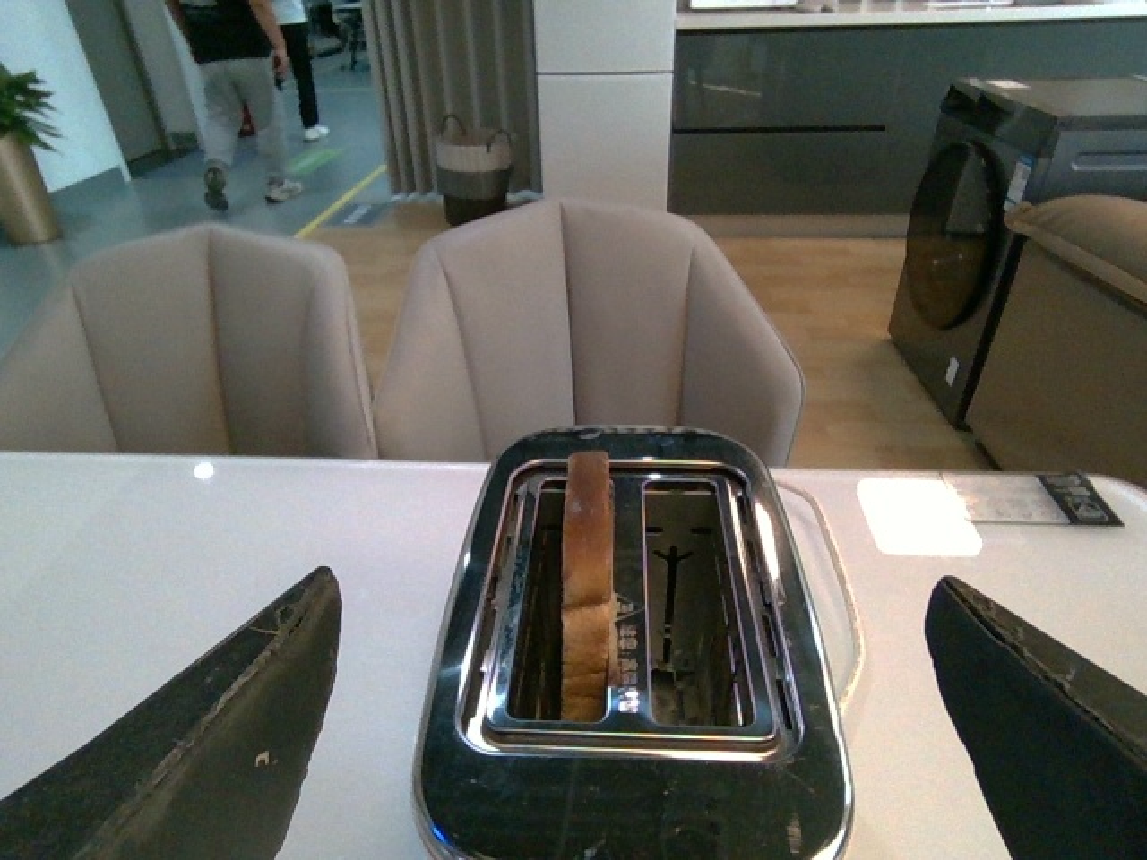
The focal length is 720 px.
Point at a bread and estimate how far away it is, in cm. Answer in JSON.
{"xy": [588, 583], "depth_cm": 27.2}
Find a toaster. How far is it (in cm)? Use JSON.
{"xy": [628, 627], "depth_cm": 28.7}
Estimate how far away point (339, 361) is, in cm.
77.7
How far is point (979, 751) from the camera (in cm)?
8.8
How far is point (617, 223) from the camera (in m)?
0.87
